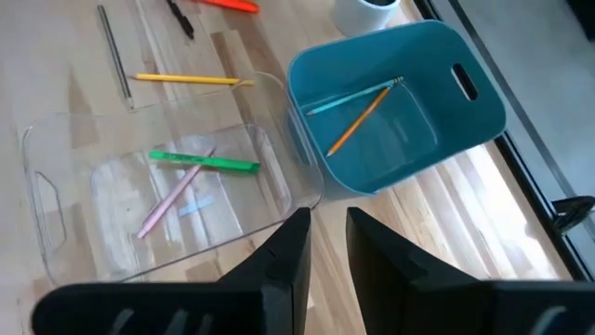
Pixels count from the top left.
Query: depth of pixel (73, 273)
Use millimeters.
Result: 334mm
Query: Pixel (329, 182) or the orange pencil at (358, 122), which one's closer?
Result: pixel (329, 182)
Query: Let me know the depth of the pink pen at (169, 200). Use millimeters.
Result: 377mm
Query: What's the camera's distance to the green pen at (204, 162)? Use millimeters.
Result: 399mm
